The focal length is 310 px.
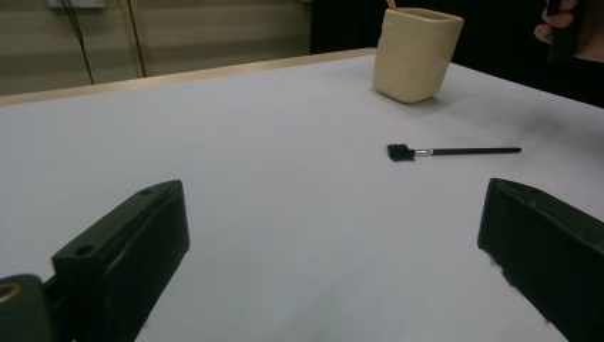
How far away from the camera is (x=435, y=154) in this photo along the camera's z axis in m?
0.33

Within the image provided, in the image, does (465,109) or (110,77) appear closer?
(465,109)

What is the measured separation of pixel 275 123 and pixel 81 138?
0.636 feet

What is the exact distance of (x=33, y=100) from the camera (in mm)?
394

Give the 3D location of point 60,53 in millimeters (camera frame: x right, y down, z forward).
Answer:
(-911, -444, 1154)

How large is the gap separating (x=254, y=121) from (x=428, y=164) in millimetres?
194

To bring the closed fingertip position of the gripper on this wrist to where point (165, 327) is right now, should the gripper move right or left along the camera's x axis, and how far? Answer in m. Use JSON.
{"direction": "left", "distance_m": 0.081}

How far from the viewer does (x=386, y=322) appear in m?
0.17

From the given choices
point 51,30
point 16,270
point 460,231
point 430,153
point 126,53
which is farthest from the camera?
point 126,53

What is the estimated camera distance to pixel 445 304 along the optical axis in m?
0.19

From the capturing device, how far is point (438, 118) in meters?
0.41

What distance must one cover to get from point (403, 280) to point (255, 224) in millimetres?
108

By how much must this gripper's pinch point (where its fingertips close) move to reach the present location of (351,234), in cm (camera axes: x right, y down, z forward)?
(2.6, 3.9, 11.2)

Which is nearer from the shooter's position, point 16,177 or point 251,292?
point 251,292

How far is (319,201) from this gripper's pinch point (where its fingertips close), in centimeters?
14.1

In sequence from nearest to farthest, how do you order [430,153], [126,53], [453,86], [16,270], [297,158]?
[16,270] < [297,158] < [430,153] < [453,86] < [126,53]

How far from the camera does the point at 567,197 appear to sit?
0.29 meters

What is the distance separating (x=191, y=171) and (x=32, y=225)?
11.3 centimetres

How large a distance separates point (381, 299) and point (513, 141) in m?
0.30

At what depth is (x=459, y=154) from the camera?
1.098 ft

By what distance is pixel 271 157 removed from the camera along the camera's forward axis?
0.980 ft

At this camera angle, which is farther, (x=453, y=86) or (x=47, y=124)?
(x=453, y=86)

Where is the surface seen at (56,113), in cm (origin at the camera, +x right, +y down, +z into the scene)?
(-26.8, -6.3, 33.3)

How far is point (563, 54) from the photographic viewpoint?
1.144ft

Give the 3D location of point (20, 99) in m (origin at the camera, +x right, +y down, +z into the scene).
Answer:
(-0.364, -0.093, 0.397)

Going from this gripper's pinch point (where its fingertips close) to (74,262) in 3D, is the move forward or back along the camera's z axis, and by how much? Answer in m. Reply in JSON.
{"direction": "back", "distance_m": 0.059}

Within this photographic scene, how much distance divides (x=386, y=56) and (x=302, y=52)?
63.05 inches
